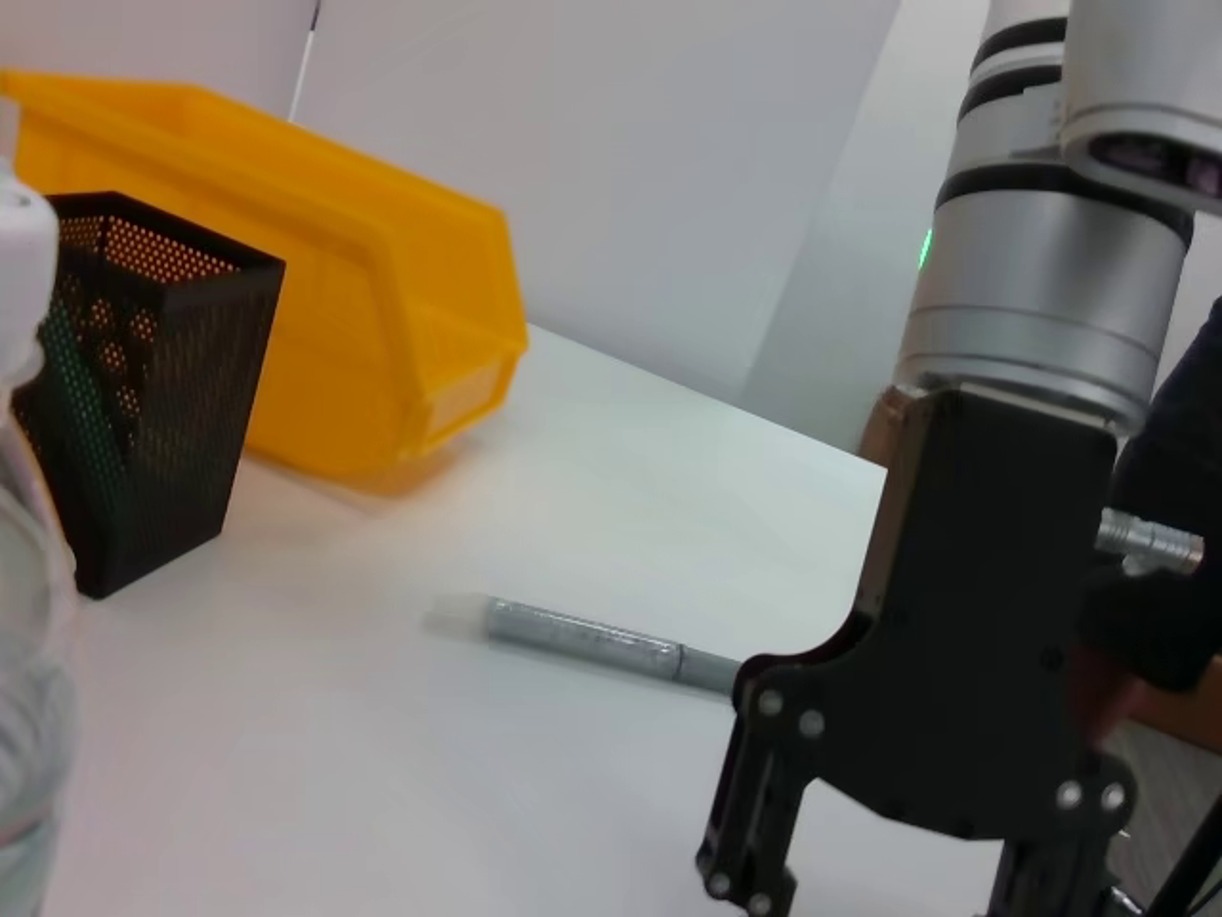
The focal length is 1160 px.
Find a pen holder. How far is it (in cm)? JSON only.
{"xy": [134, 423], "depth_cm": 35.3}
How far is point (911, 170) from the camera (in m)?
2.429
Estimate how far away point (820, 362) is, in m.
2.586
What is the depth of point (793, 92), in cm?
82.3
